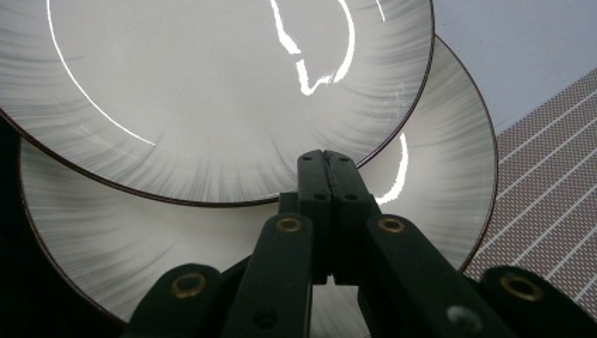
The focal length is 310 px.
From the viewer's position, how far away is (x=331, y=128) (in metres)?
0.162

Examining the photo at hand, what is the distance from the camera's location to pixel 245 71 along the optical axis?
17.2cm

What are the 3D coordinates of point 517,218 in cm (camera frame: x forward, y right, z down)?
(15.0, 10.8, 2.5)

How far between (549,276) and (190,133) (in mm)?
182

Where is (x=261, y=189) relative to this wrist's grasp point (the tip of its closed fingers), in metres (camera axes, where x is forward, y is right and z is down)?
(0.025, -0.025, 0.003)

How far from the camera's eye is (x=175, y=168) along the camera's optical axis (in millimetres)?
138

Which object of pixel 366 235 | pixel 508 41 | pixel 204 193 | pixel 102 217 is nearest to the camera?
pixel 366 235

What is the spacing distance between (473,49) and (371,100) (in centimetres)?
10.3

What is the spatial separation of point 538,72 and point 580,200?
0.304 feet

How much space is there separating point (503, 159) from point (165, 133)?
0.179m

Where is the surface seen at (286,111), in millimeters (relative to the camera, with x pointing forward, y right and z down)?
(166, -6, -31)

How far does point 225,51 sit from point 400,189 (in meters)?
0.121

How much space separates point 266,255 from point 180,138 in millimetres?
109

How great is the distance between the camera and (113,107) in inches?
6.04

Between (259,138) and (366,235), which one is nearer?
(366,235)

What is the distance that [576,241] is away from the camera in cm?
14.7

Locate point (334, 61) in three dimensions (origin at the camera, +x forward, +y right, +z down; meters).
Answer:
(0.175, 0.021, -0.061)

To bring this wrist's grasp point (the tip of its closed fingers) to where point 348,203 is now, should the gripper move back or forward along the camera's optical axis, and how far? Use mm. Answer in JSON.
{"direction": "back", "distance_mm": 37}

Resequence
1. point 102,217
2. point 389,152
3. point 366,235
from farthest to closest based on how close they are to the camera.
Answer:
point 389,152, point 102,217, point 366,235

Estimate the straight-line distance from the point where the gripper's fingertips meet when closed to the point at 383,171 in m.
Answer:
0.048

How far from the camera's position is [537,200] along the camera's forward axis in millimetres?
156

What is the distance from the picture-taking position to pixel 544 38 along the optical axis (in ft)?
0.719

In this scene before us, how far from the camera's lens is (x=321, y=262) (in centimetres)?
7.9

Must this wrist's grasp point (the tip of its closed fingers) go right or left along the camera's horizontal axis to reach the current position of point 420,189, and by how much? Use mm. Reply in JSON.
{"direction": "right", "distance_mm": 47}

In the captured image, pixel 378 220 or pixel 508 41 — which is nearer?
pixel 378 220

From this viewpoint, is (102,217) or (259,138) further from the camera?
(259,138)

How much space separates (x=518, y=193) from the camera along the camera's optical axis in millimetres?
157
